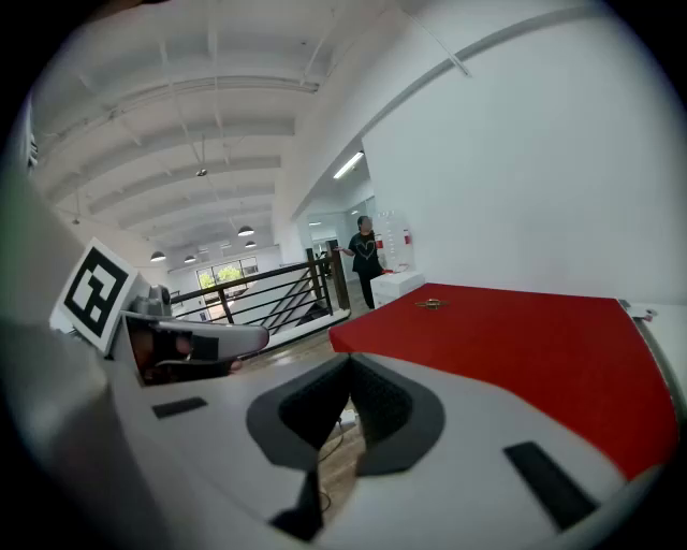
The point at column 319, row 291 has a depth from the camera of 2.95 m.
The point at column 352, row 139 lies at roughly 1.35 m from the camera.
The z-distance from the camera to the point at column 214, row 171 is 2.91 m.
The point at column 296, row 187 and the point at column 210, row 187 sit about 2.99 m from each other.
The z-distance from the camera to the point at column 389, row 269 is 1.14 m.
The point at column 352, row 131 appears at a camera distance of 1.30 m.
